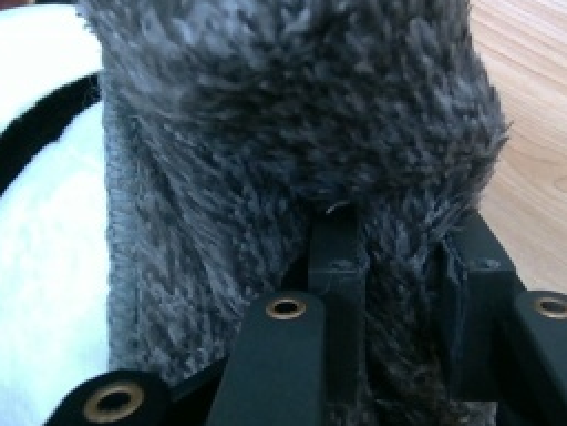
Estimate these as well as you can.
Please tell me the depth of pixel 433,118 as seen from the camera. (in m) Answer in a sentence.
Pixel 433,118 lies at roughly 0.071 m from the camera.

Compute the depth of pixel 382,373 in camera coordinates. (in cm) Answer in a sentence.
The camera is separated from pixel 382,373 by 8.7 cm.

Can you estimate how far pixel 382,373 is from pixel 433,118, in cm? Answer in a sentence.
The direct distance between pixel 433,118 and pixel 382,373 works out to 4.7 cm.

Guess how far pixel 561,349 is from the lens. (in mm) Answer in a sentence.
The depth of pixel 561,349 is 56 mm.

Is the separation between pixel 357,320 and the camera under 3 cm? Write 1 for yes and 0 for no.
0

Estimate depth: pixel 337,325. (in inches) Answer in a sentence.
Looking through the camera, pixel 337,325 is about 2.9 in away.

